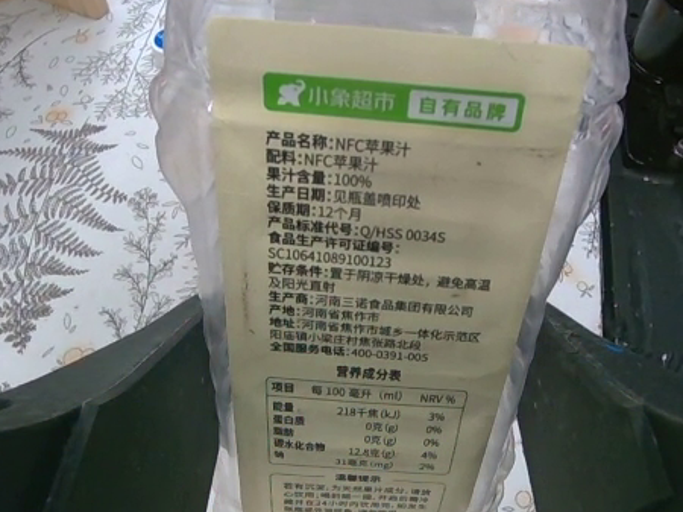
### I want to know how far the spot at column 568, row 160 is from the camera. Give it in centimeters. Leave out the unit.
8.3

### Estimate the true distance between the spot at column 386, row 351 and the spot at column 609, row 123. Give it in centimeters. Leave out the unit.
5.2

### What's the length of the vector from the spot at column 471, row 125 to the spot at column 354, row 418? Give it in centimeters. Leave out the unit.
6.0

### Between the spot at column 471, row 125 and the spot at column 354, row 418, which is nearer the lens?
spot at column 471, row 125

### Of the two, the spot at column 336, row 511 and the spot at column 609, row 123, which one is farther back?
spot at column 336, row 511

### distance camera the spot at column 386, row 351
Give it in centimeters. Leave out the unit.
10.4

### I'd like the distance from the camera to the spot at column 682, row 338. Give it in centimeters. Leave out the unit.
31.1

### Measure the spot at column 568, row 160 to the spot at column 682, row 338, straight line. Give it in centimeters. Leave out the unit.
28.0

